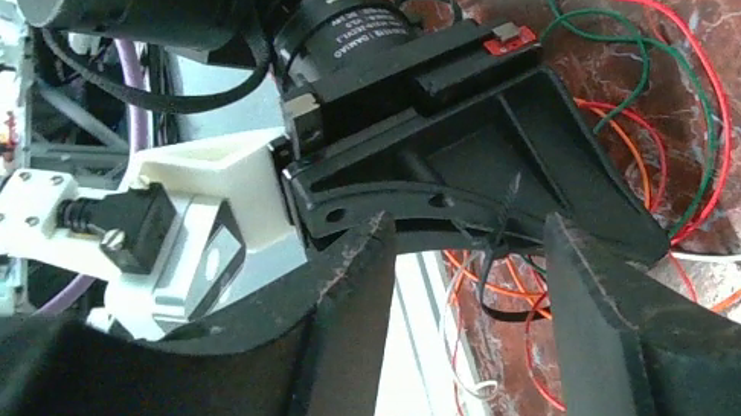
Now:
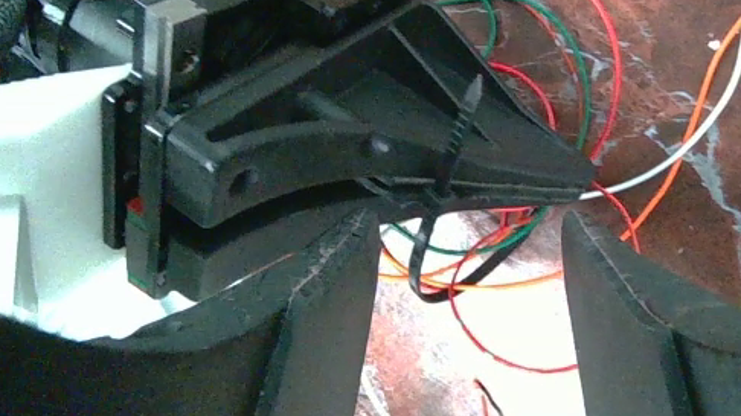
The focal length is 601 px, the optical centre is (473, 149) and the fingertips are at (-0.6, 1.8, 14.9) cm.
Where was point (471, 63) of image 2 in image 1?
[574, 126]
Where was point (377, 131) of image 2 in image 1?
[445, 192]
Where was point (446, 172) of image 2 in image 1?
[500, 225]
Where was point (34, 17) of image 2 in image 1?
[275, 61]
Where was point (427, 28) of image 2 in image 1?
[538, 94]
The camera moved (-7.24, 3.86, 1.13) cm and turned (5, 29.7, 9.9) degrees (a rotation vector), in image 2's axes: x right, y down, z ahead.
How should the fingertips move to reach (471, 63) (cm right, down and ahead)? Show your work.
Match in image 1: (574, 126)
Lens distortion: small
Corrected for the turn = (574, 126) rotated by (-5, -29.7, -9.9) degrees = (253, 190)
Parallax in x = 253 - 471 = -218 px
Pixels from centre = 253 - 473 = -220 px
Depth = (focal length * move right - pixels from centre * move ahead) / parallax = (601 * (-7.24) - (-220) * 1.13) / (-218) = (-4351.24 - (-248.6)) / (-218) = -4102.64 / (-218) = 18.8 cm
Right of the camera = (x - centre x) * depth / focal length = (471 - 473) * 18.8 / 601 = -0.1 cm
Down from the camera = (y - centre y) * depth / focal length = (63 - 149) * 18.8 / 601 = -2.7 cm
Offset = (right, down, depth) - fingertips = (-0.1, -2.7, 18.8) - (-0.6, 1.8, 14.9) = (0.5, -4.5, 3.9) cm
Between the fingers? no
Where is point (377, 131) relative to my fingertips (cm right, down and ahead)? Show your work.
Match in image 1: (445, 192)
Lens distortion: small
Corrected for the turn = (445, 192) rotated by (-5, -29.7, -9.9) degrees = (107, 295)
Parallax in x = 107 - 377 = -270 px
Pixels from centre = 107 - 473 = -366 px
Depth = (focal length * move right - pixels from centre * move ahead) / parallax = (601 * (-7.24) - (-366) * 1.13) / (-270) = (-4351.24 - (-413.58)) / (-270) = -3937.66 / (-270) = 14.6 cm
Right of the camera = (x - centre x) * depth / focal length = (377 - 473) * 14.6 / 601 = -2.3 cm
Down from the camera = (y - centre y) * depth / focal length = (131 - 149) * 14.6 / 601 = -0.4 cm
Offset = (right, down, depth) - fingertips = (-2.3, -0.4, 14.6) - (-0.6, 1.8, 14.9) = (-1.7, -2.2, -0.3) cm
Between the fingers? no
